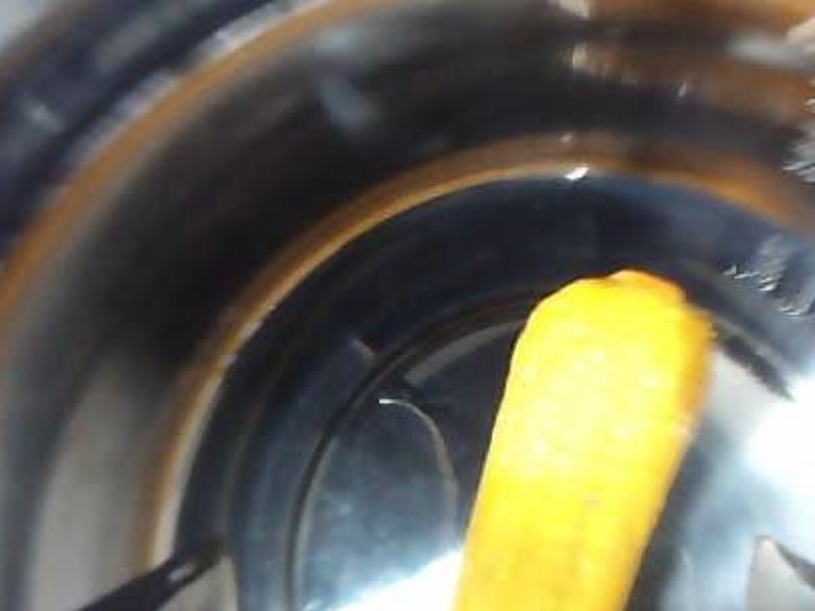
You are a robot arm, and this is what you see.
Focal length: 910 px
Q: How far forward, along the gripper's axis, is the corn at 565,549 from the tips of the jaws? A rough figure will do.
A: Looks like 1 inch.
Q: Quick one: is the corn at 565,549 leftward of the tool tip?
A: No.
